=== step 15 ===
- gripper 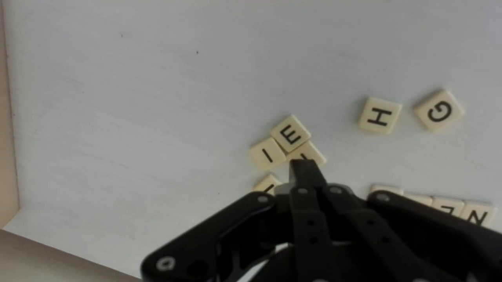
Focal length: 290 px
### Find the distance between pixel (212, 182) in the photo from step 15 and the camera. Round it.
20 centimeters.

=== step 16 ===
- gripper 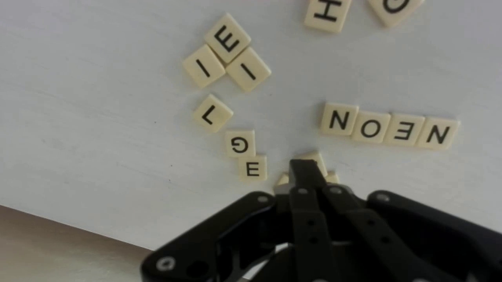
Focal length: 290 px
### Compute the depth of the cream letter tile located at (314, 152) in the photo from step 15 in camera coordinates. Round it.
18 centimeters.

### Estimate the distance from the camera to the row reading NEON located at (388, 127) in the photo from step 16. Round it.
17 centimeters.

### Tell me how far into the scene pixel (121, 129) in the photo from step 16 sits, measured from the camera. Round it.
19 centimeters.

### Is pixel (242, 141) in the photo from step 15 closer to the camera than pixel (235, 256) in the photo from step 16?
No.

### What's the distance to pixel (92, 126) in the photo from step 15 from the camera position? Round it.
20 centimeters.

